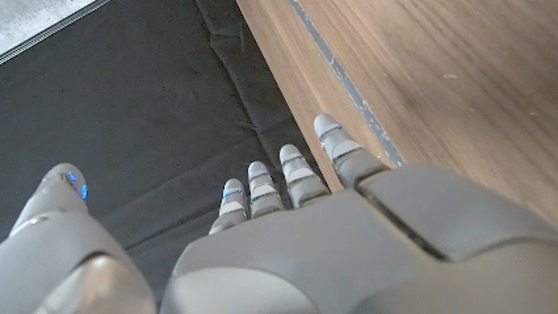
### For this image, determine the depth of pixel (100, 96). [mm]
Roughly 666 millimetres from the viewpoint.

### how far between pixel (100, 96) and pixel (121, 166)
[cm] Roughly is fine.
Somewhere around 22 centimetres.

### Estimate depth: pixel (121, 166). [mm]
It's about 575 millimetres away.

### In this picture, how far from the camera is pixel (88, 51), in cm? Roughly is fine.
Pixel (88, 51) sits about 74 centimetres away.

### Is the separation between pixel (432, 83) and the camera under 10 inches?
yes

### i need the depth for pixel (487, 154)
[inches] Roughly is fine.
Approximately 7 inches.

